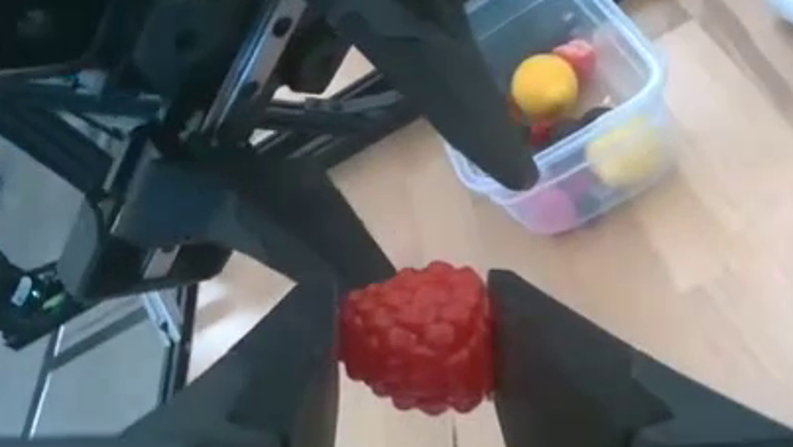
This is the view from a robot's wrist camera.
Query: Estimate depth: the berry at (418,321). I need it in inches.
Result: Approx. 3.5 inches.
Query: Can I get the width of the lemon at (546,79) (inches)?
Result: Approx. 1.7 inches.
